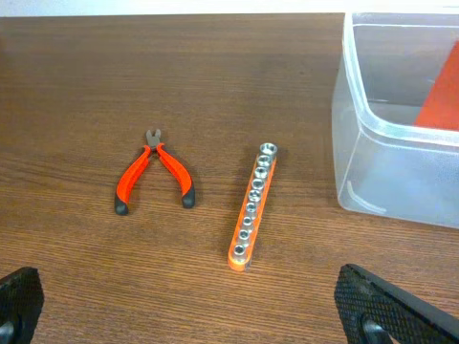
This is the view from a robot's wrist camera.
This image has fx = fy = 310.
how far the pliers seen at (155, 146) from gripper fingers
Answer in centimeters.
23.6 cm
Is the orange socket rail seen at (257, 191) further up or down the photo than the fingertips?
up
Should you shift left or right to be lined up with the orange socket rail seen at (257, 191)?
right
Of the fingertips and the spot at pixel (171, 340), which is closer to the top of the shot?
the fingertips
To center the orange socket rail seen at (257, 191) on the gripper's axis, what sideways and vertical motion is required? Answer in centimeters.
right 5.7 cm / down 5.8 cm
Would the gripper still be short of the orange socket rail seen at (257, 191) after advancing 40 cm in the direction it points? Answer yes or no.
no
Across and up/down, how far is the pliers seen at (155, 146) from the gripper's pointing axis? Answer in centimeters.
left 3.7 cm / down 4.4 cm
